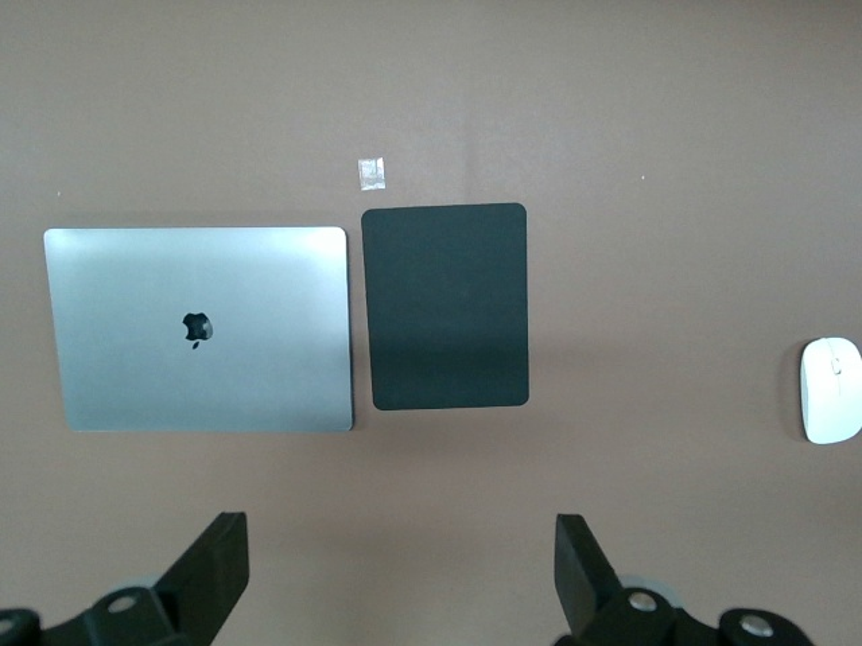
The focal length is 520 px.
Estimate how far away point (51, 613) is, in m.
0.591
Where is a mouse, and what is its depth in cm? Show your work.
Location: (830, 389)
Edges: (830, 338), (830, 443)
Apparent span = 443 − 338 = 105 px
Physical span ≈ 10.9 cm
Depth = focal length × physical span / apparent span = 520 × 10.9 / 105 = 54.0 cm
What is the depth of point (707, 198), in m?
0.508
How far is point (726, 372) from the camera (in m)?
0.536
